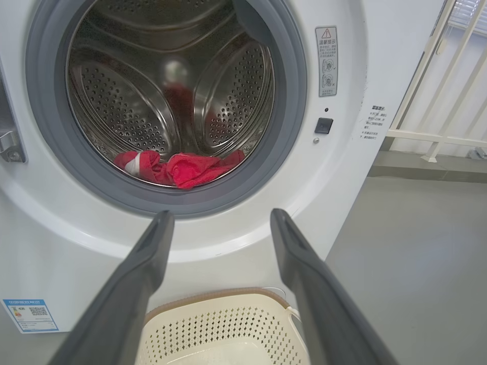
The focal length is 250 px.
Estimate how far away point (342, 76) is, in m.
0.310
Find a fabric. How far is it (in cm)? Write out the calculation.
Location: (190, 170)
Edge pixels: (124, 170), (231, 169)
Size in the image = sqrt((231 - 124)^2 + (170 - 169)^2) = 107 px
Real size: about 17.5 cm
Depth = focal length * real size / size in the image = 250 * 17.5 / 107 = 40.9 cm
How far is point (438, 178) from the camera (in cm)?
141.1
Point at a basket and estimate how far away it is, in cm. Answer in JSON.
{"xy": [229, 326], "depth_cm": 53.2}
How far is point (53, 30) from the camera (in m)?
0.242
